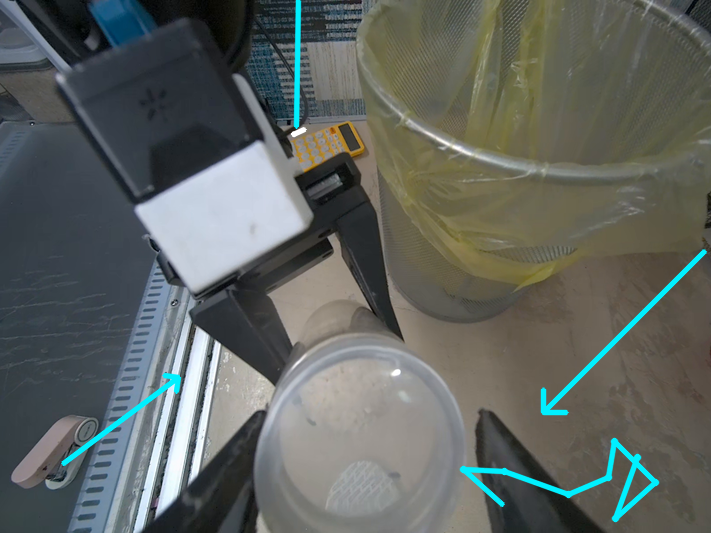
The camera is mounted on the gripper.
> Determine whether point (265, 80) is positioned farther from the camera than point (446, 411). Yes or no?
yes
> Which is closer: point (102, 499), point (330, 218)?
Point (330, 218), it seems.
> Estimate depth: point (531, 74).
Roughly 0.317 m.
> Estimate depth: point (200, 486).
The camera is 0.069 m from point (200, 486).
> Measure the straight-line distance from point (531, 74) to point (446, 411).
Around 0.374 m, point to point.
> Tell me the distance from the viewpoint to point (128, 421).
Looks like 0.386 m.
